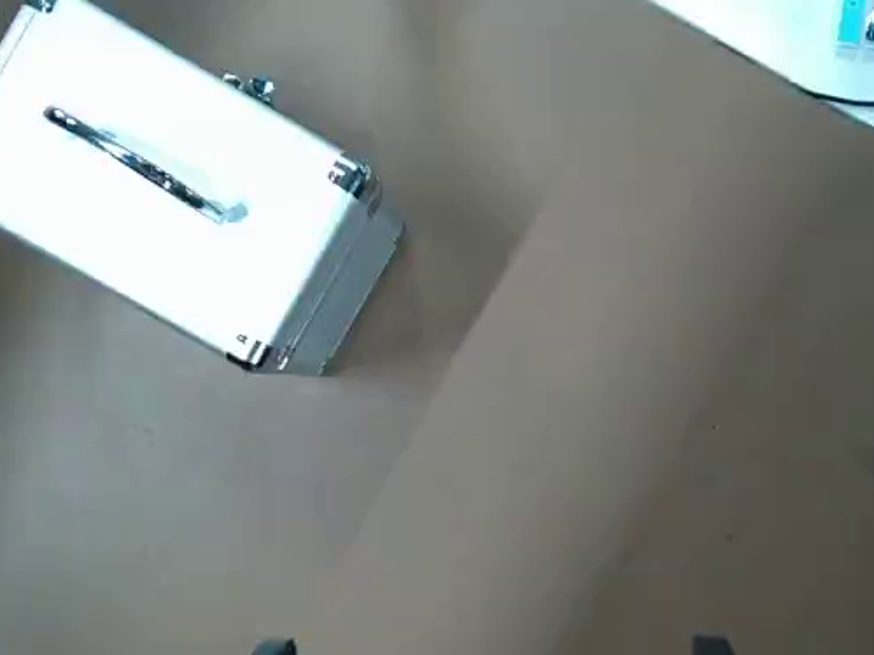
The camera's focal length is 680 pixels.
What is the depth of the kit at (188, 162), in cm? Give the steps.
Actual size ≈ 15.9 cm
Edge pixels: (115, 291), (236, 80)
Size in pixels = √((236 - 115)² + (291 - 80)²) = 243 px
Distance from the camera = focal length · actual size / size in pixels = 680 · 15.9 / 243 = 44.5 cm
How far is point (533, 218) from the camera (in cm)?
59.9
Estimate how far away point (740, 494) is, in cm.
61.0
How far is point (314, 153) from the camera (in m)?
0.436
